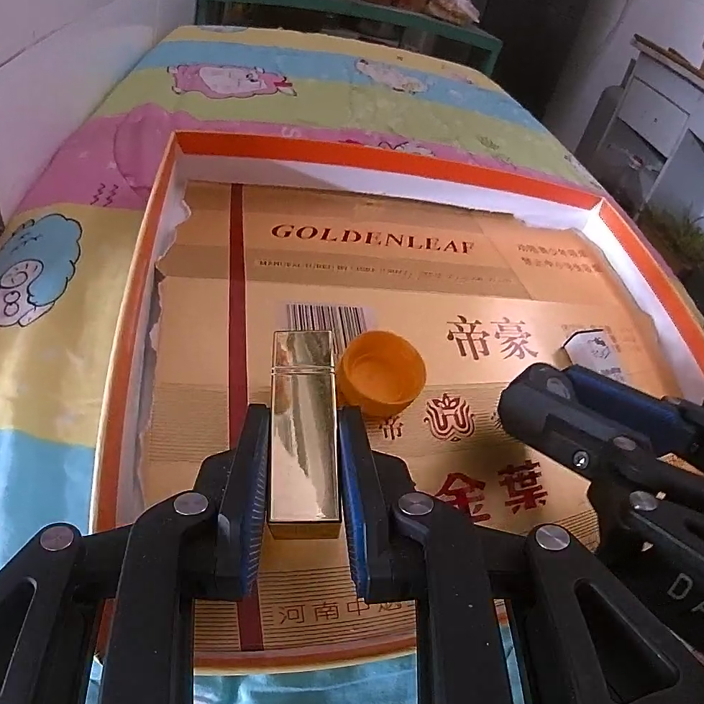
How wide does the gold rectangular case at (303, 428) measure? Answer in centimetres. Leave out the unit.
1.7
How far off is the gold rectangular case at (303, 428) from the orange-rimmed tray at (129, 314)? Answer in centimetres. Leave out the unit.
6.7
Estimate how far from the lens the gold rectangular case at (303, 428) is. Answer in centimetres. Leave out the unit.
11.5
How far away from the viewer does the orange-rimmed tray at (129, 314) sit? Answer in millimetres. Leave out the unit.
136
